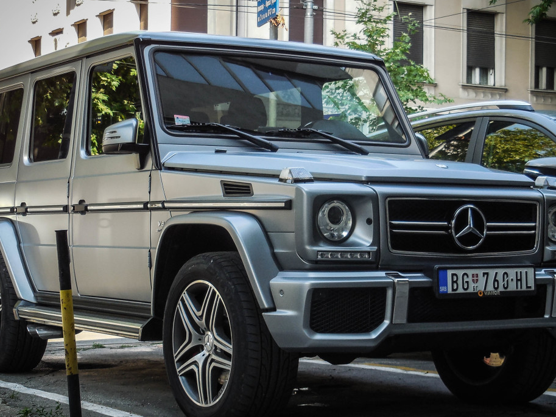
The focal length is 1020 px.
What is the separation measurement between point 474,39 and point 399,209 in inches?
994

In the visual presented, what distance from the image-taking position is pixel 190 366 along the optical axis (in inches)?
210

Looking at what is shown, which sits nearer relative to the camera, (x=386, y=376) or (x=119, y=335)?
(x=119, y=335)

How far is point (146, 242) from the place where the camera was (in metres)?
5.91

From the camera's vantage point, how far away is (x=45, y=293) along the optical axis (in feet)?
23.7

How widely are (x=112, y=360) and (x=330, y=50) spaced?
11.6 feet

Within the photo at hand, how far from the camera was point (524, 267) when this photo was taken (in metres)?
5.08

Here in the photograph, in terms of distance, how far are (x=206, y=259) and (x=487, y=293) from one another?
142 centimetres

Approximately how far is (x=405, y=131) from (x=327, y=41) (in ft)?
68.1

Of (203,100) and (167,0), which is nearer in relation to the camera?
(203,100)

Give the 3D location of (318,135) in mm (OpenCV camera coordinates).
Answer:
(245, -438, 6146)

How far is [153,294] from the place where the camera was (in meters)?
5.75

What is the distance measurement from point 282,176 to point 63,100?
117 inches

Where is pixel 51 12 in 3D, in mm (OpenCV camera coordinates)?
(-7744, -6707, 35504)

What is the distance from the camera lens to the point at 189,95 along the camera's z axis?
6.11 m

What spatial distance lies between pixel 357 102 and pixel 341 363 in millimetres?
2171

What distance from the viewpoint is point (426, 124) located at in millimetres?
8608

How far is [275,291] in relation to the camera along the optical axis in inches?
186

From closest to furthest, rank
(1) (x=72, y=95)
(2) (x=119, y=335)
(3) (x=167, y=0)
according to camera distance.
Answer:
(2) (x=119, y=335)
(1) (x=72, y=95)
(3) (x=167, y=0)

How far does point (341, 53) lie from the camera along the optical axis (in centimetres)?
680

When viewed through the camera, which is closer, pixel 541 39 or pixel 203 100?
pixel 203 100

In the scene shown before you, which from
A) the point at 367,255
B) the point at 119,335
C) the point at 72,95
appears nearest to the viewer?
the point at 367,255

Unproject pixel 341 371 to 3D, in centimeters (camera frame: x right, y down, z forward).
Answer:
(49, 126, 785)
